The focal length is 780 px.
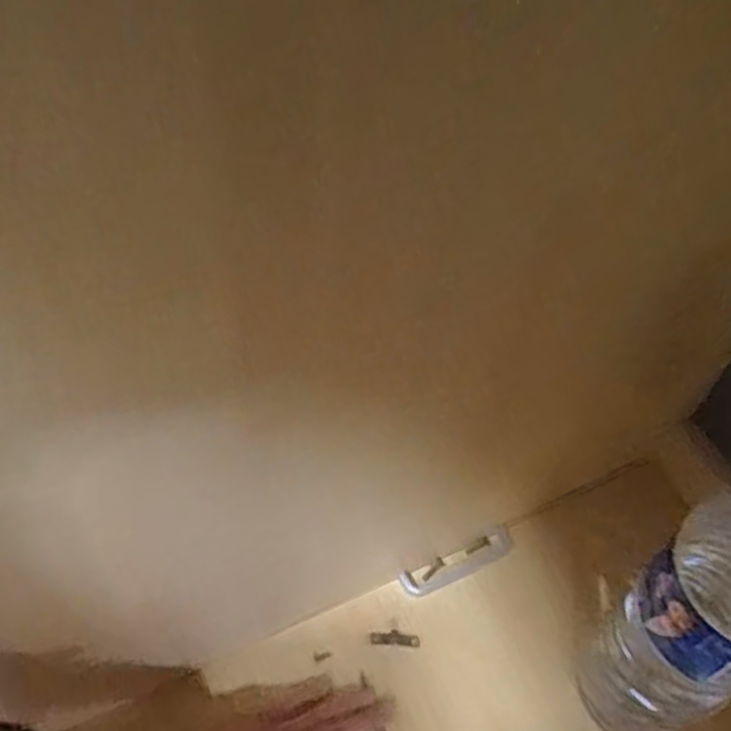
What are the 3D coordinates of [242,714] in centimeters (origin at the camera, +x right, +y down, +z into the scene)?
(-8.7, 24.8, 55.5)

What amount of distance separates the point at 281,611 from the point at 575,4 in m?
0.443

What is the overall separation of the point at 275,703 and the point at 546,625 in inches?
8.64

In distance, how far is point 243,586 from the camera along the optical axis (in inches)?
19.74

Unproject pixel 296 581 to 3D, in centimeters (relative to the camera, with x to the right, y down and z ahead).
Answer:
(-4.8, 15.1, 54.7)

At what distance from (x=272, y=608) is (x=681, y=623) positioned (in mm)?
276

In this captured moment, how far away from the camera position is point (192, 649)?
0.534 metres

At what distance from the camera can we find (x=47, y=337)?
27.6 cm

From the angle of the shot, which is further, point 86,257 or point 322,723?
point 322,723

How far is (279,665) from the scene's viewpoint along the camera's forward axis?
588 millimetres

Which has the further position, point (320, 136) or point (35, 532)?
point (35, 532)

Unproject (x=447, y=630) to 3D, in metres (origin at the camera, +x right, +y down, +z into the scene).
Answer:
(0.064, 0.207, 0.609)

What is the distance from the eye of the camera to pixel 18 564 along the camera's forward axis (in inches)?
14.38

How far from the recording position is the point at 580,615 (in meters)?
0.629

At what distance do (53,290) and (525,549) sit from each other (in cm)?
49.6

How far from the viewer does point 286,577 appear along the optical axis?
0.529 m

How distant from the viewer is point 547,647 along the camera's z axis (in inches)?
23.91

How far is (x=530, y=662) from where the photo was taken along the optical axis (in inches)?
23.57

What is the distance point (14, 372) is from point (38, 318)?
2.4 cm

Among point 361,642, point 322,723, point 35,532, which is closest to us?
point 35,532

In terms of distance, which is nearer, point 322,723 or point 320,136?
point 320,136

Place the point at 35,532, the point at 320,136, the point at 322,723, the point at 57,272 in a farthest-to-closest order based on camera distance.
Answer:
1. the point at 322,723
2. the point at 35,532
3. the point at 320,136
4. the point at 57,272

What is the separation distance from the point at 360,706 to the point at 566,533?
234 millimetres
